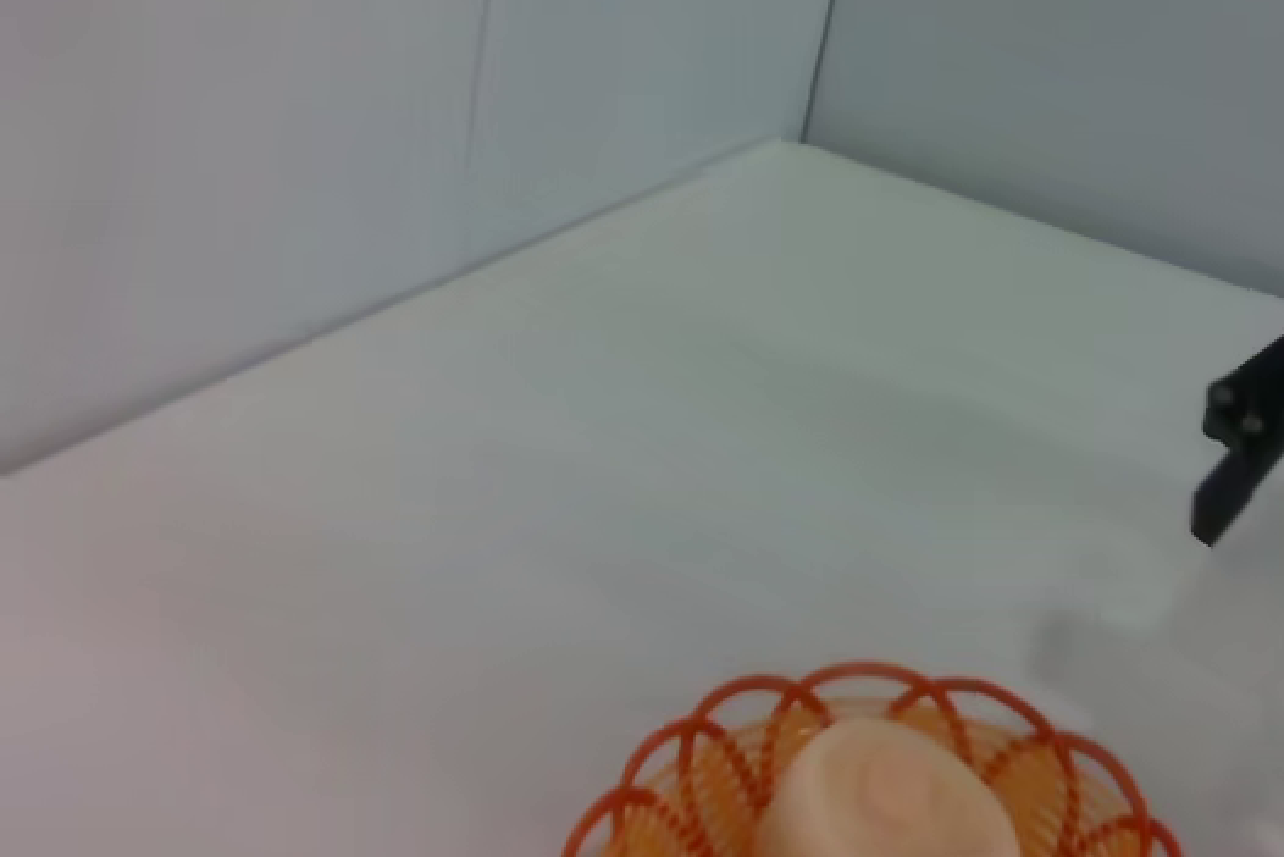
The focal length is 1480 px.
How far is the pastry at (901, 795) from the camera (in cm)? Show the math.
True size ≈ 5.2 cm
Edges: (775, 795), (994, 795)
Size in the image = 994 - 775 = 219 px
Distance from the camera = focal length * true size / size in the image = 1480 * 5.2 / 219 = 35.1 cm
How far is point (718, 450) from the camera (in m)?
0.598
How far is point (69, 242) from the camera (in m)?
0.485
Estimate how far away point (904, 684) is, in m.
0.437
